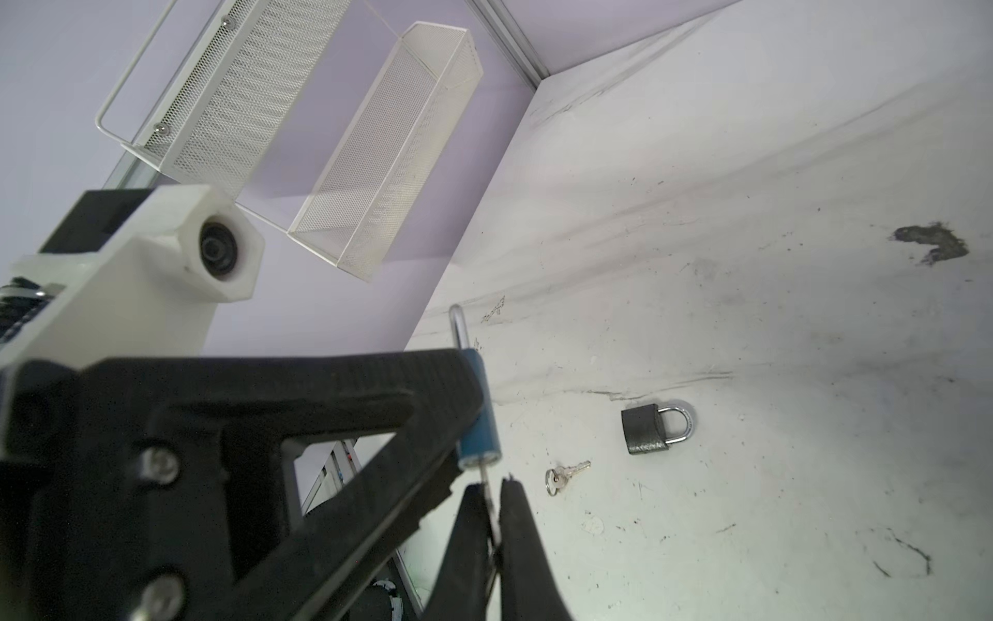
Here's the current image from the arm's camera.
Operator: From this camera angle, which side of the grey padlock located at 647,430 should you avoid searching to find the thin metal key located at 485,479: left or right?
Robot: right
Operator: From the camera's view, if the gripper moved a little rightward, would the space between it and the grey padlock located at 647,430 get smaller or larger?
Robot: smaller
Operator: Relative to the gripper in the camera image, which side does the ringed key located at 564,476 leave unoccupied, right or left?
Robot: left
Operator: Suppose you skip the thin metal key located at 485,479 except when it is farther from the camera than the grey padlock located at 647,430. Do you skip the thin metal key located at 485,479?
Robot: yes
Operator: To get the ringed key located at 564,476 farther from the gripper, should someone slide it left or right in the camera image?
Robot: right
